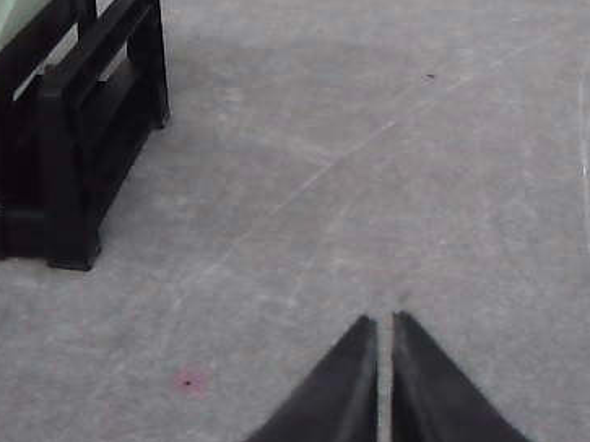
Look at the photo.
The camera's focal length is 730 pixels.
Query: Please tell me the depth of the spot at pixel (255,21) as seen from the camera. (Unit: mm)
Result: That's 491 millimeters.
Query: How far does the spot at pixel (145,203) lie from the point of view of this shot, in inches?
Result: Roughly 13.1 inches from the viewpoint.
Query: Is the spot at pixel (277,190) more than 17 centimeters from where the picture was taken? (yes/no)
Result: yes
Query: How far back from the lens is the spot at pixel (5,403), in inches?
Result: Close to 9.9 inches.
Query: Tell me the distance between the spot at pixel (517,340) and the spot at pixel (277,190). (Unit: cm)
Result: Around 13.0 centimeters, point to point.
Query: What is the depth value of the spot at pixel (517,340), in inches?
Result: 10.8 inches or so.
